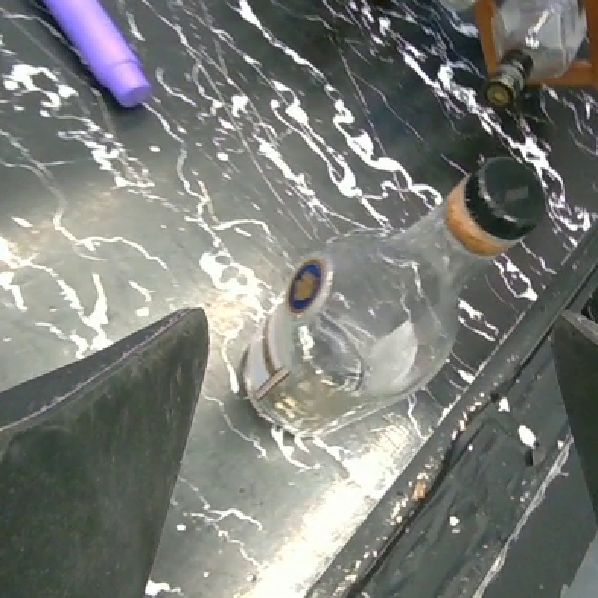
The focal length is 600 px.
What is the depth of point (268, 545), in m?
0.36
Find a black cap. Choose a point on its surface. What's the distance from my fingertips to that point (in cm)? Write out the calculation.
Where the fingertips would meet: pixel (379, 325), depth ≈ 14.9 cm
Black cap: pixel (505, 201), depth ≈ 19.6 cm
Ahead = object depth - fingertip depth = 19.6 - 14.9 = 4.7 cm
Right of the fingertips ≈ 4.1 cm
Down from the fingertips ≈ -3.5 cm
Distance = √(ahead² + right² + down²) = √(4.7² + 4.1² + (-3.5)²) = 7.2 cm
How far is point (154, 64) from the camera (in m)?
0.47
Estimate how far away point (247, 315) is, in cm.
41.1
